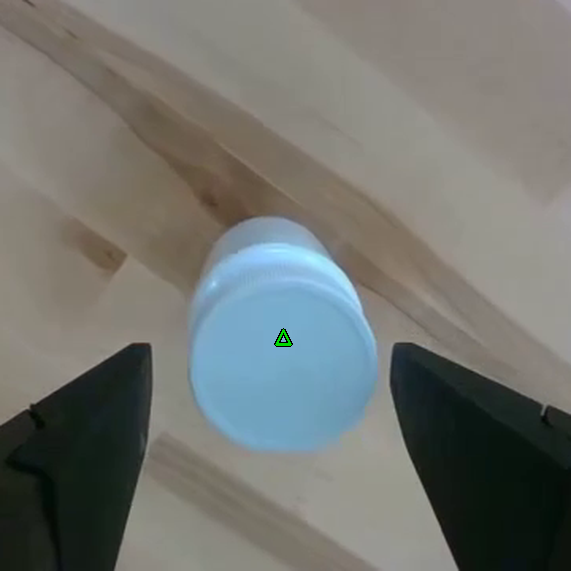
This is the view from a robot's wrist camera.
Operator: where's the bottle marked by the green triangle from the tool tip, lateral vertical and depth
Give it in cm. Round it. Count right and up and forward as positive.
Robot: +0, +1, -1
